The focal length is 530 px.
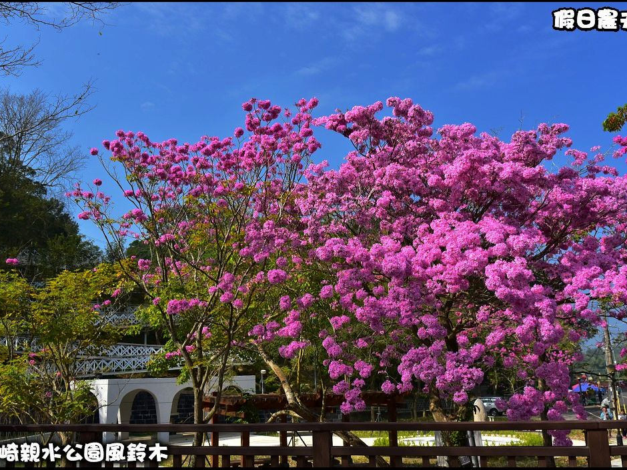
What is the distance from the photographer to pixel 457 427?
409 centimetres

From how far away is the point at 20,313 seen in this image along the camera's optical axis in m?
9.10

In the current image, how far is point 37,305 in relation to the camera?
30.1 ft

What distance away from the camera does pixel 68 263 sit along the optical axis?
22804 mm

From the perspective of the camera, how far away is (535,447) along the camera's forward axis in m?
4.58

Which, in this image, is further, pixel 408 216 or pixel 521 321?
pixel 408 216

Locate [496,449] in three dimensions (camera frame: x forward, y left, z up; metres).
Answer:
(4.16, -1.44, -1.68)

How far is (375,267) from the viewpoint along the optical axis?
22.1 ft

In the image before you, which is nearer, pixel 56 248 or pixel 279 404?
pixel 279 404

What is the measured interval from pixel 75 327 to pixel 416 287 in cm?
608

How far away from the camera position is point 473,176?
672 centimetres

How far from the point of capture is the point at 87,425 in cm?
469

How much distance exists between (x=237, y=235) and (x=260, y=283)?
3.01 feet

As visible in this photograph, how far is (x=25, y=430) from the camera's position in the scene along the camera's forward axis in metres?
4.93

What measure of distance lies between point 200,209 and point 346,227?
10.3ft

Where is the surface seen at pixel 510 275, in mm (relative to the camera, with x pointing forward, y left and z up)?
(5574, -2075, -421)

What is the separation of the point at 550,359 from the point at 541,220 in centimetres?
329

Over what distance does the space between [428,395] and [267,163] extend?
14.2 feet

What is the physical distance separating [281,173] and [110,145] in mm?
2791

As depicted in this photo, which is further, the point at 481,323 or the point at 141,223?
the point at 141,223

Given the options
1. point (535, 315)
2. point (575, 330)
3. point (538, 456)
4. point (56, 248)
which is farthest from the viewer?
point (56, 248)

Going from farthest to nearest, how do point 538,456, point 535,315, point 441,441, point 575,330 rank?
point 441,441
point 575,330
point 535,315
point 538,456

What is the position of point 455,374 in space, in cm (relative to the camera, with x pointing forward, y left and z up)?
(592, -159, -156)
